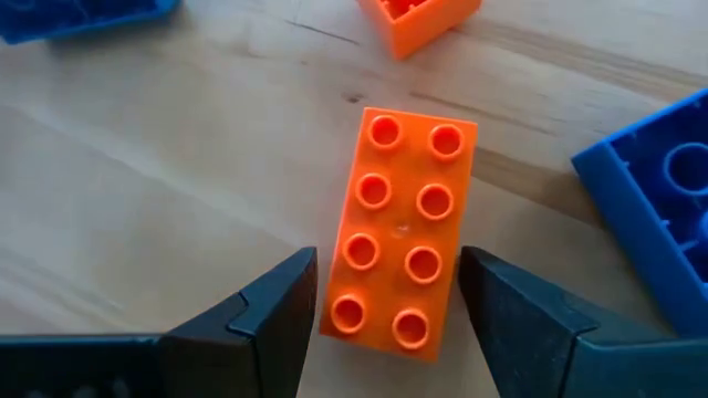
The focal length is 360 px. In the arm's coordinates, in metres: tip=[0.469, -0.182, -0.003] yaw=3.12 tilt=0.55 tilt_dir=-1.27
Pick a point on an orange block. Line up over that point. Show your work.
Orange block: pixel (401, 233)
Spot straight below the gripper: (395, 261)
Gap right in the image ≈ 0.004 m
Gap up in the image ≈ 0.008 m
Image right, in the arm's axes = (cos(yaw), sin(yaw)) = (cos(3.12), sin(3.12)) = (-1.000, 0.022)
Image up, in the arm's axes = (-sin(yaw), cos(yaw)) = (-0.022, -1.000)
Move = gap right × image right + gap up × image up = 0.004 × (-1.000, 0.022) + 0.008 × (-0.022, -1.000) = (-0.004, -0.008) m
Target = tip + move = (0.469, -0.182) + (-0.004, -0.008) = (0.465, -0.190) m
Length of the move = √((-0.004)² + (-0.008)²) = 0.009 m
Already lined up (within 0.02 m)? 0.009 < 0.02, so yes
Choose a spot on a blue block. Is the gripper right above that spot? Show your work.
Blue block: pixel (653, 222)
Spot straight below the gripper: (395, 261)
Gap right in the image ≈ 0.061 m
Gap up in the image ≈ 0.009 m
Image right, in the arm's axes = (cos(yaw), sin(yaw)) = (cos(3.12), sin(3.12)) = (-1.000, 0.022)
Image up, in the arm's axes = (-sin(yaw), cos(yaw)) = (-0.022, -1.000)
Move = gap right × image right + gap up × image up = 0.061 × (-1.000, 0.022) + 0.009 × (-0.022, -1.000) = (-0.061, -0.008) m
Target = tip + move = (0.469, -0.182) + (-0.061, -0.008) = (0.408, -0.190) m
Length of the move = √((-0.061)² + (-0.008)²) = 0.062 m
Lined up (within 0.02 m)? 0.062 ≥ 0.02, so no
